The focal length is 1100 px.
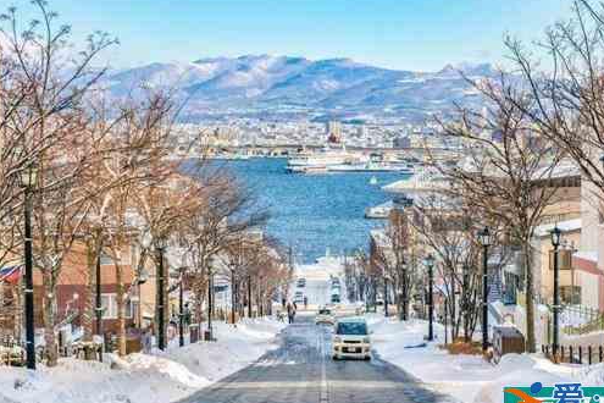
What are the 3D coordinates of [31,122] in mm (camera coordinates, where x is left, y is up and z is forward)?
(5674, 1648, 23203)

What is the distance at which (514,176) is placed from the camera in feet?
108

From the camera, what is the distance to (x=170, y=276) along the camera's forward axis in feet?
250

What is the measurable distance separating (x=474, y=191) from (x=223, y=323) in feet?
153

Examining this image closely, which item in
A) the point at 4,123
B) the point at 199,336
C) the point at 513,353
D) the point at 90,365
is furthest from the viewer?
the point at 199,336

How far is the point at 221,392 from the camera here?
90.3 feet

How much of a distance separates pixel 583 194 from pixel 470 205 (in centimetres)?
1742

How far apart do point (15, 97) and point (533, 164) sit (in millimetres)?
16885

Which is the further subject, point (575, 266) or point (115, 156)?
point (575, 266)

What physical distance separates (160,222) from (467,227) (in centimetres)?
1587

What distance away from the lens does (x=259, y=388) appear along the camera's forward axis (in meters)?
28.8

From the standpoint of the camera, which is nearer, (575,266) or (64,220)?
(64,220)

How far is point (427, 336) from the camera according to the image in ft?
188

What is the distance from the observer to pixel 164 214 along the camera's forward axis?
35.1 metres

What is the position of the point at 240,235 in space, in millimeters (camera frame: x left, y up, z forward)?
(3312, -1823, 59859)

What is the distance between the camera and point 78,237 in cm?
3107

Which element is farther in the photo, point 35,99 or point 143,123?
point 143,123

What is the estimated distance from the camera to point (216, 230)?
5238 centimetres

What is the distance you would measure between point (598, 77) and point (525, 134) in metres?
8.70

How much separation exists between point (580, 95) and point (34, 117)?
12665 millimetres

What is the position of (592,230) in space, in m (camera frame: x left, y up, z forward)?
(-14.90, -1.47, 56.24)

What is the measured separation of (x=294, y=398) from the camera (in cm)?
2486

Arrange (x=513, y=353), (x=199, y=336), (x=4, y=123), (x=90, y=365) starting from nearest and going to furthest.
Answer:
(x=4, y=123) < (x=90, y=365) < (x=513, y=353) < (x=199, y=336)
